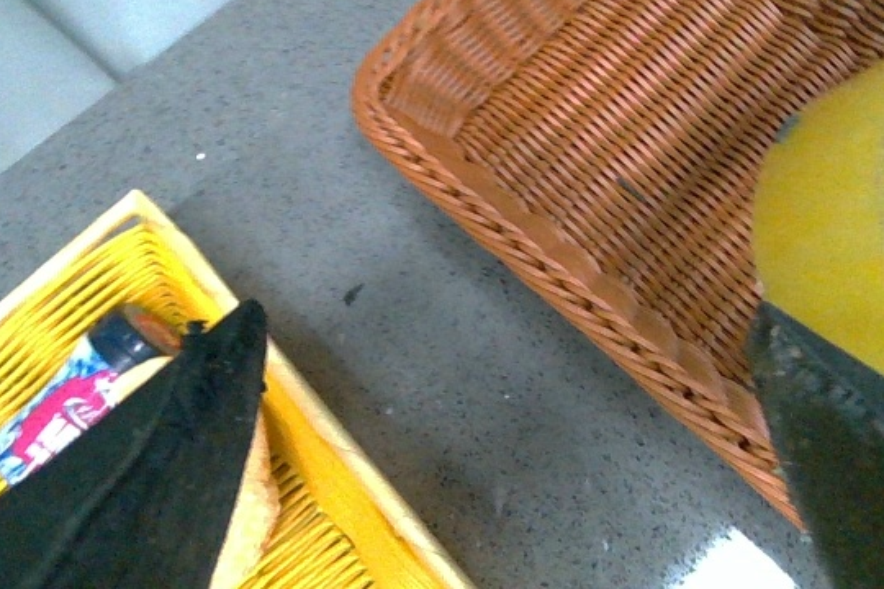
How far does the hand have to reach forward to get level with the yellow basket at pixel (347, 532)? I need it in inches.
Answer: 3 inches
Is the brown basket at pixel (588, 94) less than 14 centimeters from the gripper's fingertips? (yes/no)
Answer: no
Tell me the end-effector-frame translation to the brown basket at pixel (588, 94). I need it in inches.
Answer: right 3 inches, down 2 inches, forward 10 inches
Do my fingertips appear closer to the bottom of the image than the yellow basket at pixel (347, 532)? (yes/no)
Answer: no
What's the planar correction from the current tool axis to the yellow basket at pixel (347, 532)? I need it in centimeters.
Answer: left 5 centimeters, down 18 centimeters
